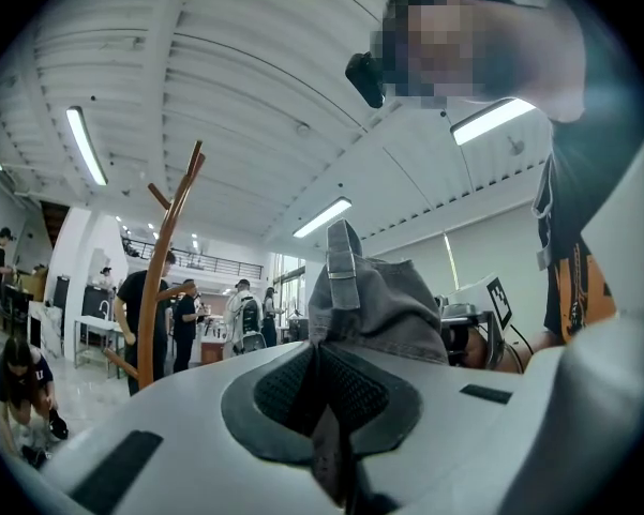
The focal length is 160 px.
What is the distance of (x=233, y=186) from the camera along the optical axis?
2.018 meters

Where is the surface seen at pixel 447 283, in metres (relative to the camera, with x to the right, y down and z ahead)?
(2.238, 0.447, 2.476)

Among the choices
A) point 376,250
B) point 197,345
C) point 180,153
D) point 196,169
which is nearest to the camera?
point 196,169

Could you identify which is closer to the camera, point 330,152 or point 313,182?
point 330,152

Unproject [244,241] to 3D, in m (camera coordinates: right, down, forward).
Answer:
(-1.701, -0.362, 3.349)

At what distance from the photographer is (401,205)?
2518 millimetres

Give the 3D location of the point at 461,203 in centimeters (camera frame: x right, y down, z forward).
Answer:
(234.0, -90.7, 218.8)

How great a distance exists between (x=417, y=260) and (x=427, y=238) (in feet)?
1.573

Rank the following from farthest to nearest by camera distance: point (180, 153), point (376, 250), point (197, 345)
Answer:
point (376, 250)
point (197, 345)
point (180, 153)

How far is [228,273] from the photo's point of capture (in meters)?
4.659

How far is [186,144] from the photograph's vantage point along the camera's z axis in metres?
1.238

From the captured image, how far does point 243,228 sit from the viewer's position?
3.207 m

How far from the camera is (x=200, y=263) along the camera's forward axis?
4352 millimetres

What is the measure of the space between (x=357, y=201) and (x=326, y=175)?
0.778 metres

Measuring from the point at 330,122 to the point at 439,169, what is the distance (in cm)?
152.4

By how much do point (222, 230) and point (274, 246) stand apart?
48.82 inches

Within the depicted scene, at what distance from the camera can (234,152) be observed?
4.917 ft

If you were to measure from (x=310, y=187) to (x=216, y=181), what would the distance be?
1.308 meters

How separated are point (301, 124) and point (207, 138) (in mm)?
1006

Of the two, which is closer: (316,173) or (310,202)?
(316,173)

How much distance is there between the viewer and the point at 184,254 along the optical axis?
412.6 cm

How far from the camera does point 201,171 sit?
1665 mm

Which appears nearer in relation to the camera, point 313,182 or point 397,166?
point 397,166
